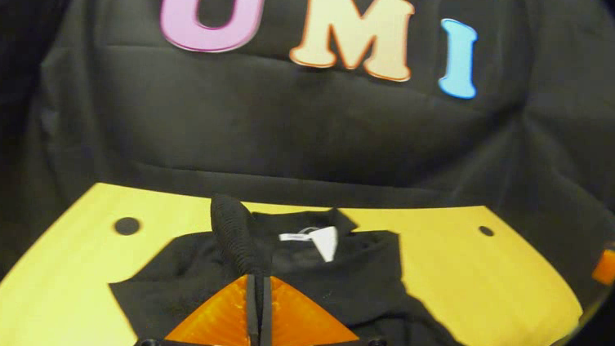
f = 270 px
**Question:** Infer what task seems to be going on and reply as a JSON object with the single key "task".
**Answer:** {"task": "handling or folding a black garment"}

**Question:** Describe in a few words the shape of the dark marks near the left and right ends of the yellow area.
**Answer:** small and round

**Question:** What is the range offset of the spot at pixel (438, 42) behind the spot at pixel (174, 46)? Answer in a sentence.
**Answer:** It's 3.2 in farther away.

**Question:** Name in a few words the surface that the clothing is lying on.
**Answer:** a flat yellow surface

